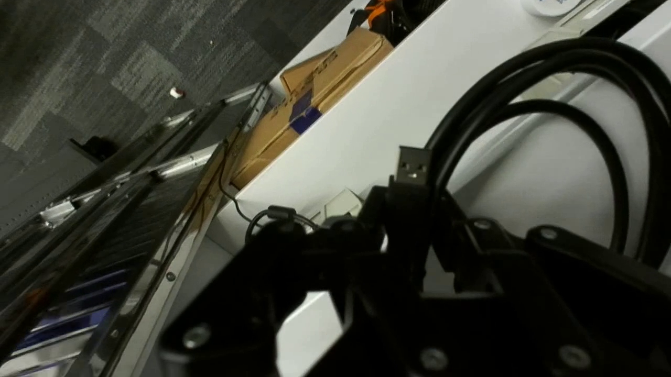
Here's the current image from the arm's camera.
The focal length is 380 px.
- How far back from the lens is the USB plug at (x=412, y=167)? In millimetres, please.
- 157 mm
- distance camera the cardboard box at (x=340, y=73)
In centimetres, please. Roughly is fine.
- 58 cm
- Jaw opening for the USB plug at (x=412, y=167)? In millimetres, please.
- 13 mm
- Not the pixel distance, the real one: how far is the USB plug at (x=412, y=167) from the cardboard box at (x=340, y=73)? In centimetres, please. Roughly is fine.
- 46 cm
